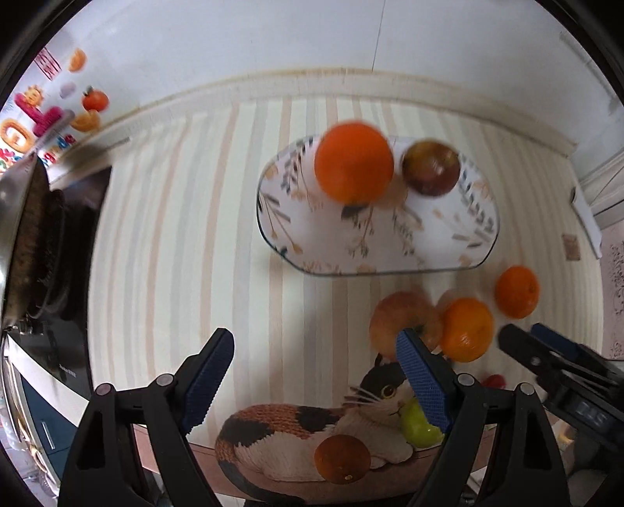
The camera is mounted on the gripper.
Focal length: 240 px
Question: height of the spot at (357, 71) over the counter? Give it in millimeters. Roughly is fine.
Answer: About 44 mm.

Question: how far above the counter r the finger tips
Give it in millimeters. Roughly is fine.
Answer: About 102 mm.

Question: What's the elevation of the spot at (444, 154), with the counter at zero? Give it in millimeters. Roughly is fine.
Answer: About 64 mm.

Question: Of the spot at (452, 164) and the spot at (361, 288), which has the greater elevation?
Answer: The spot at (452, 164).

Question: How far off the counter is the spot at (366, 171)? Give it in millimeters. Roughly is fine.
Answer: About 69 mm.

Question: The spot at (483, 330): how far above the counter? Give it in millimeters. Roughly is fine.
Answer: About 48 mm.

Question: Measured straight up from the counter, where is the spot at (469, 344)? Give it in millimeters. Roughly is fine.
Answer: About 46 mm.

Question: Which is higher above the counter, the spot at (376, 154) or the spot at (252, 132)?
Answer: The spot at (376, 154).

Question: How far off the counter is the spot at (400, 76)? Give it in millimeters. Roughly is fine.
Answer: About 44 mm.

